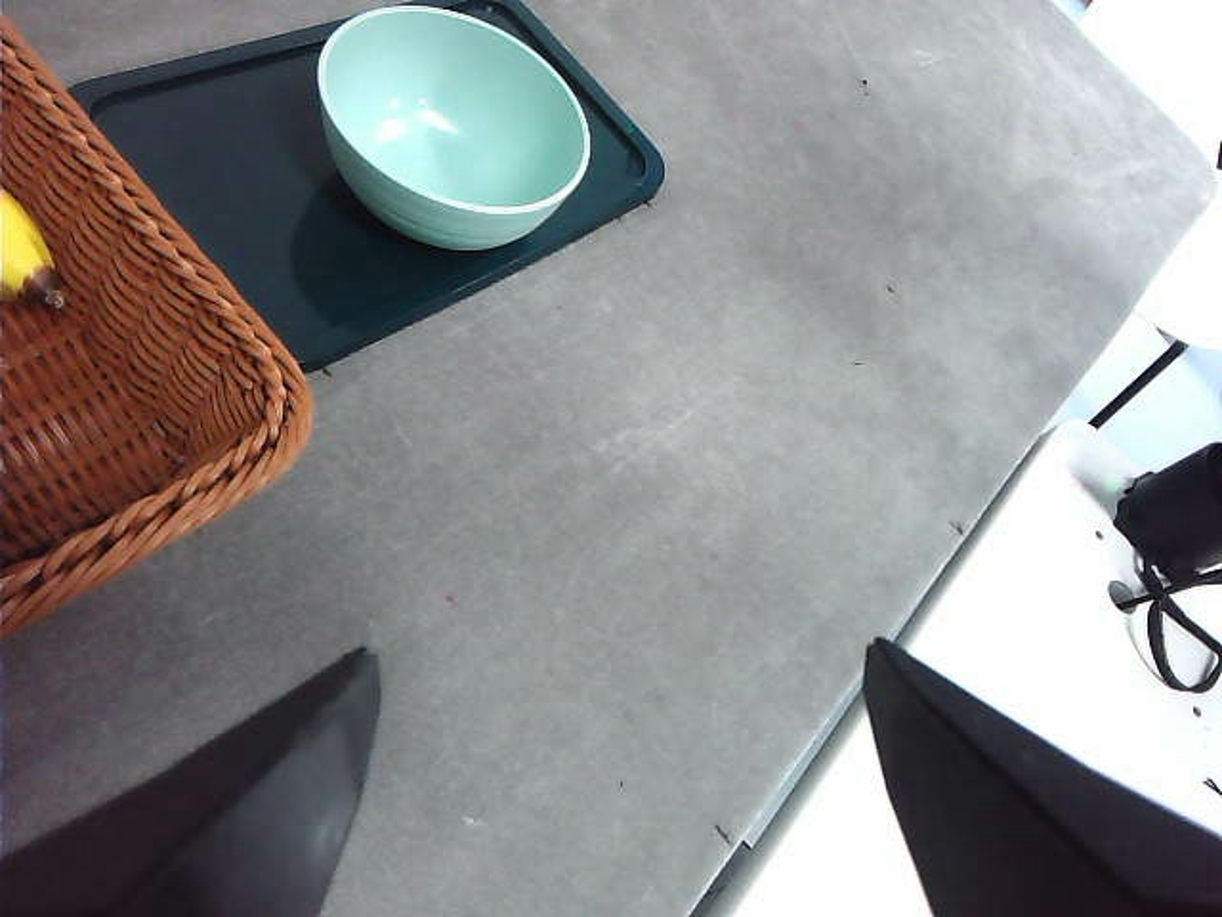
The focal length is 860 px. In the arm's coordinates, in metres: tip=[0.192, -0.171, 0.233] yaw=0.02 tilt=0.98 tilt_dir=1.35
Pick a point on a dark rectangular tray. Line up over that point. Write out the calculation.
Dark rectangular tray: at (218, 128)
Where the gripper would land: (421, 878)
Gap right in the image: about -0.133 m
Gap up in the image: about 0.303 m
Image right, in the arm's axes = (cos(yaw), sin(yaw)) = (cos(0.02), sin(0.02)) = (1.000, 0.020)
Image up, in the arm's axes = (-sin(yaw), cos(yaw)) = (-0.020, 1.000)
Move = gap right * image right + gap up * image up = -0.133 * (1.000, 0.020) + 0.303 * (-0.020, 1.000) = (-0.139, 0.300) m
Goal = tip + move = (0.192, -0.171) + (-0.139, 0.300) = (0.053, 0.129) m
Length of the move = sqrt((-0.139)^2 + 0.300^2) = 0.331 m
Lined up before moving (within 0.02 m)? 0.331 >= 0.02, so no
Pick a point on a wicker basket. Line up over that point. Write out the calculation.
Wicker basket: at (155, 405)
Where the gripper would land: (421, 878)
Gap right in the image: about -0.118 m
Gap up in the image: about 0.148 m
Image right, in the arm's axes = (cos(yaw), sin(yaw)) = (cos(0.02), sin(0.02)) = (1.000, 0.020)
Image up, in the arm's axes = (-sin(yaw), cos(yaw)) = (-0.020, 1.000)
Move = gap right * image right + gap up * image up = -0.118 * (1.000, 0.020) + 0.148 * (-0.020, 1.000) = (-0.121, 0.146) m
Goal = tip + move = (0.192, -0.171) + (-0.121, 0.146) = (0.071, -0.025) m
Length of the move = sqrt((-0.121)^2 + 0.146^2) = 0.190 m
Lined up before moving (within 0.02 m)? 0.190 >= 0.02, so no
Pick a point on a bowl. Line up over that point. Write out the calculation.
Bowl: at (455, 132)
Where the gripper would land: (421, 878)
Gap right in the image: about -0.029 m, after correcting for the viewing angle (in raw pixels, the point is right of the landing spot)
Gap up in the image: about 0.339 m
Image right, in the arm's axes = (cos(yaw), sin(yaw)) = (cos(0.02), sin(0.02)) = (1.000, 0.020)
Image up, in the arm's axes = (-sin(yaw), cos(yaw)) = (-0.020, 1.000)
Move = gap right * image right + gap up * image up = -0.029 * (1.000, 0.020) + 0.339 * (-0.020, 1.000) = (-0.036, 0.338) m
Goal = tip + move = (0.192, -0.171) + (-0.036, 0.338) = (0.156, 0.167) m
Length of the move = sqrt((-0.036)^2 + 0.338^2) = 0.340 m
Lined up before moving (within 0.02 m)? 0.340 >= 0.02, so no
